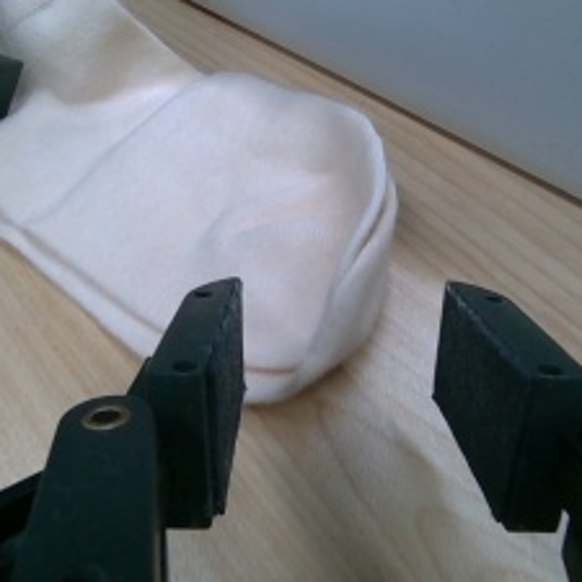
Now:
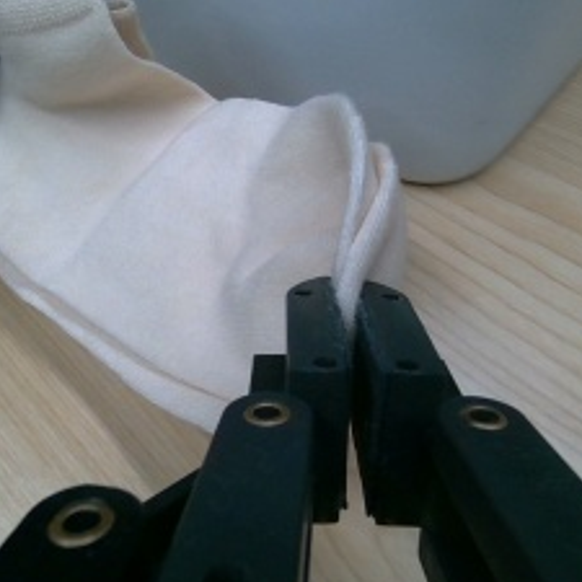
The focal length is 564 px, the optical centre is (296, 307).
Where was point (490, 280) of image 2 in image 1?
out of view
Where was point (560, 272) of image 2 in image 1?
out of view
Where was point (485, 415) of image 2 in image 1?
on the gripper
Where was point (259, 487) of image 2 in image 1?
on the gripper
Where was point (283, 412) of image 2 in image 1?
on the gripper
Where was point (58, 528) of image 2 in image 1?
on the gripper
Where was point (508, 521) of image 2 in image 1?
on the gripper
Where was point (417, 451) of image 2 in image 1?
on the gripper
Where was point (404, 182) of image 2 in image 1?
out of view
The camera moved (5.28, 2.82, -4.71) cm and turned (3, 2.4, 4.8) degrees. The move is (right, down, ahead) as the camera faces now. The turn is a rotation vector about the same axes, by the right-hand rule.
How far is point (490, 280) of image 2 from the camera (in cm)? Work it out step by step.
Same point in image 1: out of view, so can't triangulate
Depth ≈ 16.6 cm
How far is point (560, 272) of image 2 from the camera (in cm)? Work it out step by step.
Same point in image 1: out of view, so can't triangulate
Depth ≈ 16.6 cm
